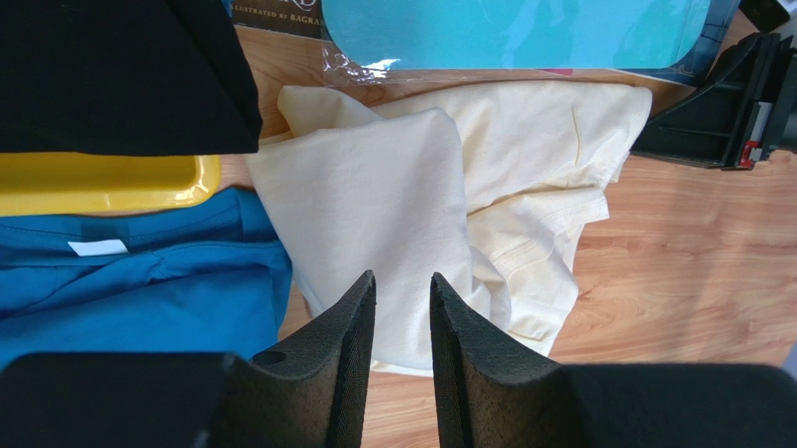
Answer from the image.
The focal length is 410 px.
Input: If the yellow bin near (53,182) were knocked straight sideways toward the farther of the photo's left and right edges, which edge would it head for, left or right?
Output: right
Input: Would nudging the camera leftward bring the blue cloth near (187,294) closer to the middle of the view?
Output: yes
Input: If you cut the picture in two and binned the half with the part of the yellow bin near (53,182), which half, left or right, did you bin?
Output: left
